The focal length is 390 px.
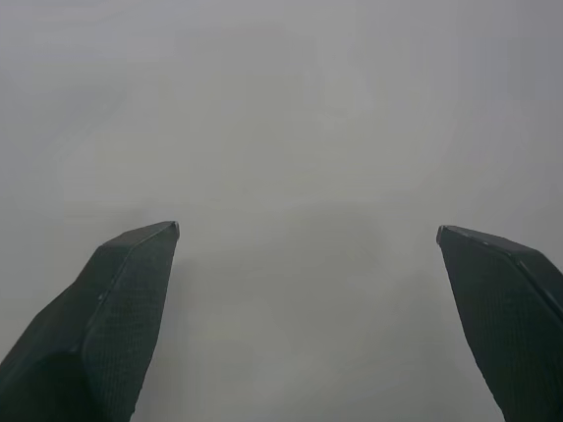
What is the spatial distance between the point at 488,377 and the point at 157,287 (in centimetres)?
7.0

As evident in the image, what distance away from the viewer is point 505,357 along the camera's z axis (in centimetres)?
6.9

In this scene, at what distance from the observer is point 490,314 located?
0.246 feet

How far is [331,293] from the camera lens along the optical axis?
0.368ft

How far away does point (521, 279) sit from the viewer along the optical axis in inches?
2.65

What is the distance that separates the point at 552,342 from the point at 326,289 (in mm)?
61

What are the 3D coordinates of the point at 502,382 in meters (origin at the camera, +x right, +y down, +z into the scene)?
(0.041, 0.032, 0.070)

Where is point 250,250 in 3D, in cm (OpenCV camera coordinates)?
(-0.9, 1.2, 11.6)

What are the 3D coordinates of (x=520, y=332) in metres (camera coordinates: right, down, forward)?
(0.041, 0.021, 0.066)

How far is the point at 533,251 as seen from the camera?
0.237ft

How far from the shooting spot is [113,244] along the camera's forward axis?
0.07m

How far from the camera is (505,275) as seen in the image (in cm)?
7.1

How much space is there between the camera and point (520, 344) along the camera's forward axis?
66 mm

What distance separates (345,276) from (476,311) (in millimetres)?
40

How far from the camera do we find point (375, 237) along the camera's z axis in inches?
4.58

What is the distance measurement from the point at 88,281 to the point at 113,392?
1.9cm

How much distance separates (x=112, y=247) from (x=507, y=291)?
2.90 inches
